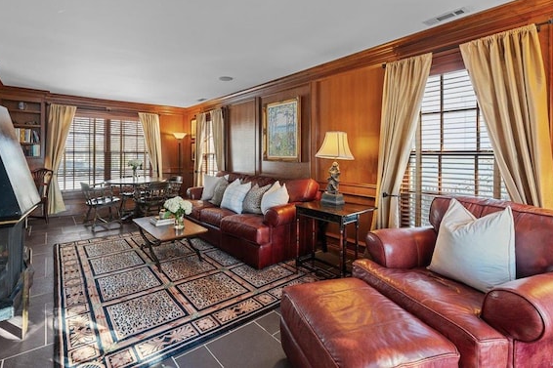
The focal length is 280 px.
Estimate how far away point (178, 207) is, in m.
3.396
